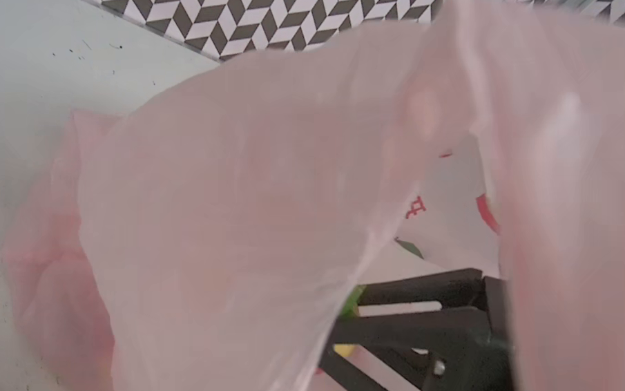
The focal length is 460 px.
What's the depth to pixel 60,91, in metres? About 0.377 metres.
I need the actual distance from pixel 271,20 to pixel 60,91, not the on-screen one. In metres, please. That's roughly 0.290 metres.
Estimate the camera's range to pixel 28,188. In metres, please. Approximately 0.301 metres.
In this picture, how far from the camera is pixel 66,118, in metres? Depth: 0.363 metres.
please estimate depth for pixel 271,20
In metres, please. It's 0.597 metres away.
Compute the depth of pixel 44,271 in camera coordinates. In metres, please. Maybe 0.271 metres.
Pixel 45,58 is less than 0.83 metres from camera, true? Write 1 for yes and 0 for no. 1
